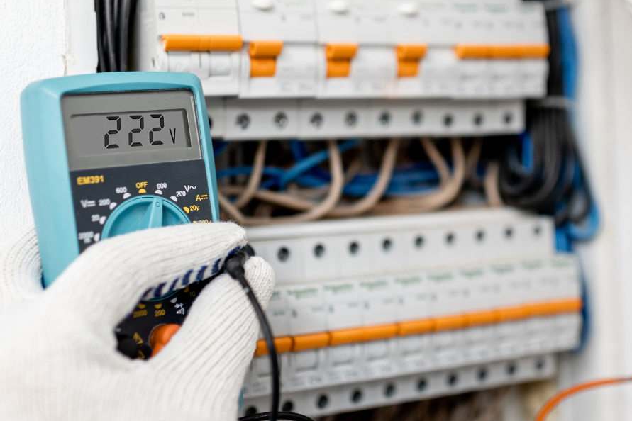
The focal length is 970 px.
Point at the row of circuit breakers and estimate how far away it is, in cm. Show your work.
Location: (345, 40)
Edges: (137, 22), (545, 59)
Span in the image = sqrt((545 - 137)**2 + (59 - 22)**2) = 410 px
True span ~ 23.7 cm
Distance from the camera = focal length * true span / span in the image = 970 * 23.7 / 410 = 56.1 cm
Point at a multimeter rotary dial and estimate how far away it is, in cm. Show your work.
Location: (143, 215)
Edges: (104, 223), (182, 209)
Span in the image = sqrt((182 - 104)**2 + (223 - 209)**2) = 79 px
True span ~ 3.6 cm
Distance from the camera = focal length * true span / span in the image = 970 * 3.6 / 79 = 44.2 cm
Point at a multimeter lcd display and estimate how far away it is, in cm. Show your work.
Location: (130, 128)
Edges: (64, 130), (196, 125)
Span in the image = sqrt((196 - 64)**2 + (130 - 125)**2) = 132 px
True span ~ 6.1 cm
Distance from the camera = focal length * true span / span in the image = 970 * 6.1 / 132 = 44.8 cm
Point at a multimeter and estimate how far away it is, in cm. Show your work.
Location: (118, 173)
Edges: (99, 74), (150, 354)
Span in the image = sqrt((150 - 99)**2 + (354 - 74)**2) = 285 px
True span ~ 12.9 cm
Distance from the camera = focal length * true span / span in the image = 970 * 12.9 / 285 = 43.9 cm
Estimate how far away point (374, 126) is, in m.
0.585
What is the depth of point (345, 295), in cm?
55.0
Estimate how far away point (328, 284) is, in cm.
55.2
